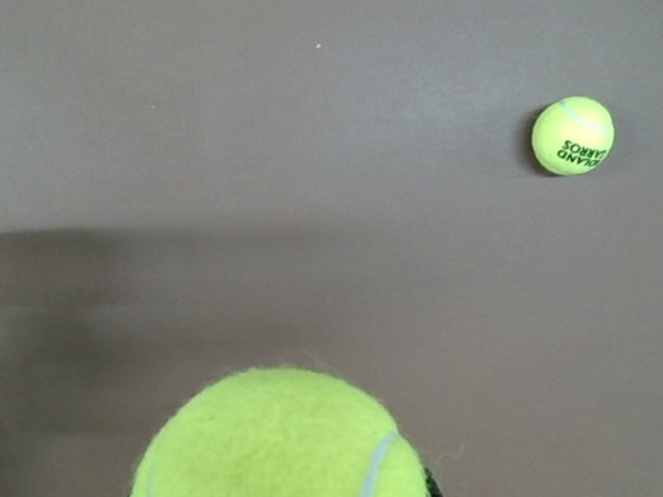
Pick the farther one: the surface at (286, 479) or the surface at (70, 203).
Answer: The surface at (70, 203)
I want to know how far the surface at (502, 455) is from the camera. Give it in inches.
Answer: Around 24.0 inches
What distance separates the surface at (456, 375) from the surface at (70, 203) in inches?
Answer: Around 16.9 inches
Tell me how far it is between the surface at (373, 200) and the surface at (242, 148). Give it in inches.
Answer: Around 5.4 inches
How far is the surface at (408, 212) located from the surface at (286, 479) in inches?
Answer: Around 19.1 inches
